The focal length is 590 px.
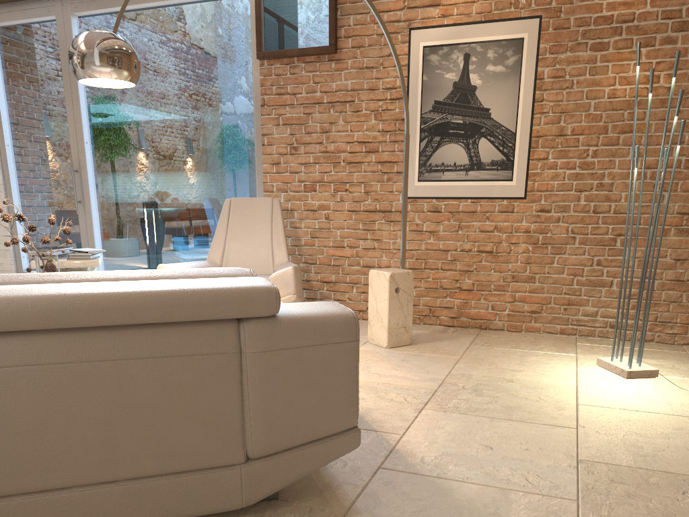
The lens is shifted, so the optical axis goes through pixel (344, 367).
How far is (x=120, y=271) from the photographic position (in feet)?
5.86

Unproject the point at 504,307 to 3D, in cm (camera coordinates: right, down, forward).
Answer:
(123, -47, 451)

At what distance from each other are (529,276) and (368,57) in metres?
2.04

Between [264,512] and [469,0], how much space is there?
3890 mm

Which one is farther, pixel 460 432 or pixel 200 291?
pixel 460 432

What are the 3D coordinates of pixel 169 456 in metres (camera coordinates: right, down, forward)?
(-0.50, 0.26, 1.68)

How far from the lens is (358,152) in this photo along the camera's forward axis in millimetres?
4608

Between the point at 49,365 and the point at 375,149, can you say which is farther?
the point at 375,149

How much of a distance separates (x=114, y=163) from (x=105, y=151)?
142mm

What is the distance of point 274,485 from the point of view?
182 cm

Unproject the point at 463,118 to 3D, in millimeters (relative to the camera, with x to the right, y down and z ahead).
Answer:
(867, -1808, 4259)

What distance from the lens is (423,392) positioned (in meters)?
3.08

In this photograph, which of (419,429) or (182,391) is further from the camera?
(419,429)

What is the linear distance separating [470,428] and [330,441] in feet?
3.17

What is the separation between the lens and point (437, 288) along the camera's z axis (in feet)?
15.3

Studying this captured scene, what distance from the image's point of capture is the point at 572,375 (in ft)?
11.1

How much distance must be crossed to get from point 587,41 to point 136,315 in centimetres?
377

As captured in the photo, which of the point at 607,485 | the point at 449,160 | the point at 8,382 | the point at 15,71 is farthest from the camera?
the point at 15,71

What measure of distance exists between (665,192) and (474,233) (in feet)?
4.23

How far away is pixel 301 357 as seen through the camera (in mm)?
1724

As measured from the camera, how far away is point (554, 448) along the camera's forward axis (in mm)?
2387

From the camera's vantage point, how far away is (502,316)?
14.9ft

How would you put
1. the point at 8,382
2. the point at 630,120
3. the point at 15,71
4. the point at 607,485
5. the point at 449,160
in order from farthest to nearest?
the point at 15,71
the point at 449,160
the point at 630,120
the point at 607,485
the point at 8,382
